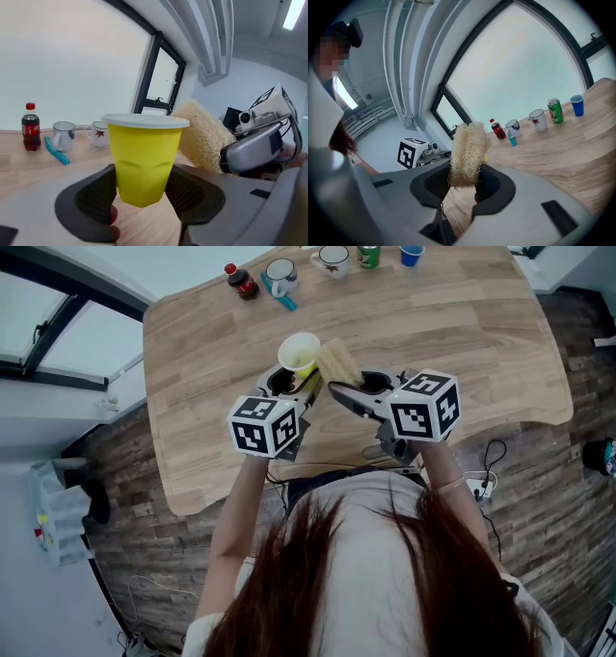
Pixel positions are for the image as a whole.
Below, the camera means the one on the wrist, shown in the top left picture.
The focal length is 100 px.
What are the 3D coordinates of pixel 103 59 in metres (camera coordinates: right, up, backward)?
(-0.418, 0.540, -0.728)

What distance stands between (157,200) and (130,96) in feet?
3.832

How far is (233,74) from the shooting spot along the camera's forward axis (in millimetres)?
2078

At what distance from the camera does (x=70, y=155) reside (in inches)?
11.35

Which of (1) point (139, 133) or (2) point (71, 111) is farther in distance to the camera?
(2) point (71, 111)

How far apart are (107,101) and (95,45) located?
0.524 metres

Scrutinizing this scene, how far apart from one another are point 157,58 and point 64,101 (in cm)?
116.4

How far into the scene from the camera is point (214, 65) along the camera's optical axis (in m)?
1.953

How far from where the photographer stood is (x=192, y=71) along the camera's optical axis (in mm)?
1721

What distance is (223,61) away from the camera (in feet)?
5.851

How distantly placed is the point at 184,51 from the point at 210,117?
5.557ft

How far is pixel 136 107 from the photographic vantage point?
1.217 meters

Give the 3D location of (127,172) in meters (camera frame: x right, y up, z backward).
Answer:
(-0.019, -0.037, -0.072)

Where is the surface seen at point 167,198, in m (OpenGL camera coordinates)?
(0.044, -0.227, -0.281)

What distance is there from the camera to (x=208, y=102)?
8.103 ft

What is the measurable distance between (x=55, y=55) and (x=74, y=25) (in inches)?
10.33

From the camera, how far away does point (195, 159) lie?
0.323 feet

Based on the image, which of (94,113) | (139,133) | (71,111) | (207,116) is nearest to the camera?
(139,133)

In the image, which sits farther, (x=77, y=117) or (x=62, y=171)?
(x=77, y=117)

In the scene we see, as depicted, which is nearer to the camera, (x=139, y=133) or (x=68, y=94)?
(x=139, y=133)

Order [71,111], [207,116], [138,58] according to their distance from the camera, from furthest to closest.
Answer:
[138,58], [71,111], [207,116]

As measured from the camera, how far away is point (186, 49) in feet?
4.173

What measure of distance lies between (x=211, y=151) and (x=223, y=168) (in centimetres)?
1.9
